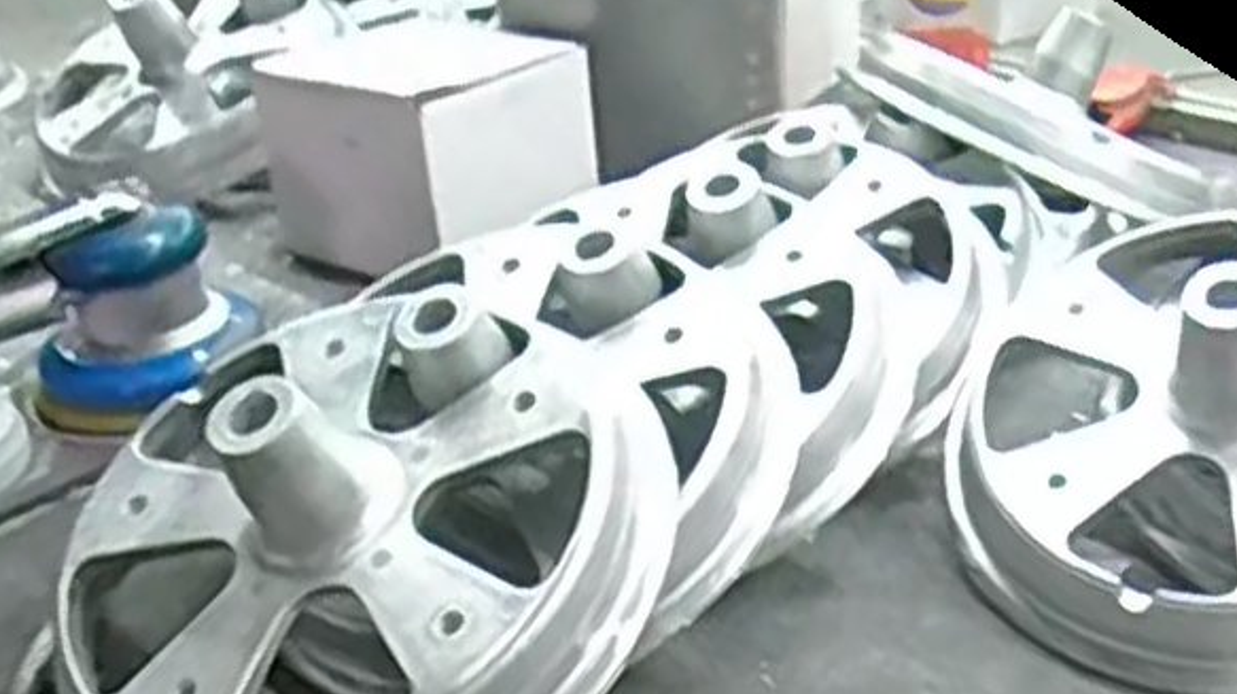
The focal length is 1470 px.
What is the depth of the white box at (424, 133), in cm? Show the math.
Opposite edges: (265, 149), (598, 149)
True size ≈ 18.3 cm
Size in pixels = 598 − 265 = 333 px
Distance = focal length × true size ÷ size in pixels = 1470 × 18.3 ÷ 333 = 80.8 cm
